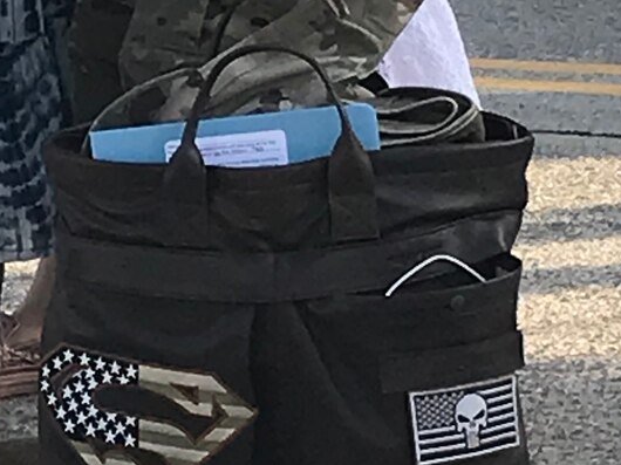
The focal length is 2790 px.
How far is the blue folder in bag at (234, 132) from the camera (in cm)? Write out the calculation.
Edge pixels: (92, 158), (379, 125)
True size: about 35.9 cm
Size in the image = sqrt((379 - 92)^2 + (158 - 125)^2) = 289 px
Distance from the camera = focal length * true size / size in the image = 2790 * 35.9 / 289 = 346.6 cm
